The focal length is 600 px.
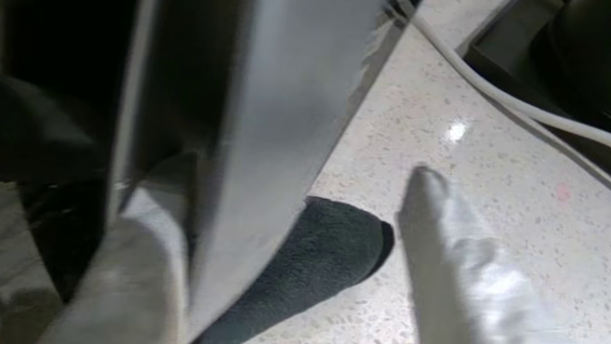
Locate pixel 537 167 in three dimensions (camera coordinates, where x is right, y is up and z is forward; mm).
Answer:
(148, 2, 399)

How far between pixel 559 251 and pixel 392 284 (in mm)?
117

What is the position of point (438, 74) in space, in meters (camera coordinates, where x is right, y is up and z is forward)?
(0.088, 0.065, 0.420)

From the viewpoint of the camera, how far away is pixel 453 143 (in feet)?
1.266

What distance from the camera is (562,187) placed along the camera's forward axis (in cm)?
39.7

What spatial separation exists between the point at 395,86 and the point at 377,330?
17.2cm

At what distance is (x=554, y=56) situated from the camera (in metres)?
0.437

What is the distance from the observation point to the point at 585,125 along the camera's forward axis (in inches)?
15.67

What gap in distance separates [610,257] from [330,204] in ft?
0.609

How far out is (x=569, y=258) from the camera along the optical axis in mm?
365

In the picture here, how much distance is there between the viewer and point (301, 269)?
0.934 ft

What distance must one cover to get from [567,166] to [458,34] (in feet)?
0.394

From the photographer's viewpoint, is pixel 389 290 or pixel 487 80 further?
pixel 487 80

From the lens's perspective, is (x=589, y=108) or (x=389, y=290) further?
(x=589, y=108)

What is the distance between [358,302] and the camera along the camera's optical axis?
30.1 centimetres

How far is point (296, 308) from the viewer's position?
0.932 ft

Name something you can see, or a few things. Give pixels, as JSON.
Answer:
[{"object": "white cable", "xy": [577, 127]}]
